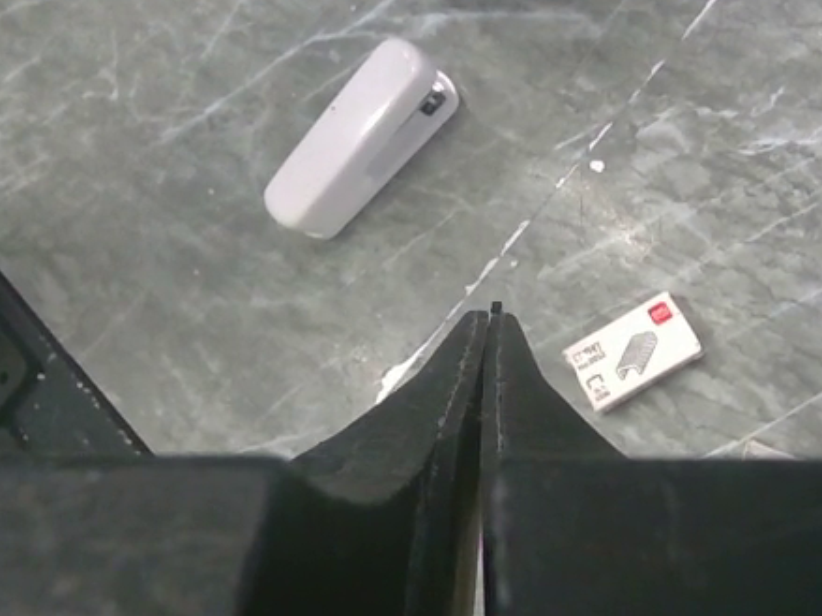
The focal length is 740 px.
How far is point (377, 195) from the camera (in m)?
0.376
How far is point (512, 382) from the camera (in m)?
0.103
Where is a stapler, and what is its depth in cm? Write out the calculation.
Position in the image: (396, 102)
Endpoints: (284, 225), (431, 62)
Apparent size = √((431 − 284)² + (225 − 62)²) = 219 px
Real size ≈ 10.1 cm
Distance from the camera = focal length × real size ÷ apparent size = 740 × 10.1 ÷ 219 = 34.1 cm
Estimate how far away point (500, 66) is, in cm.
37.6
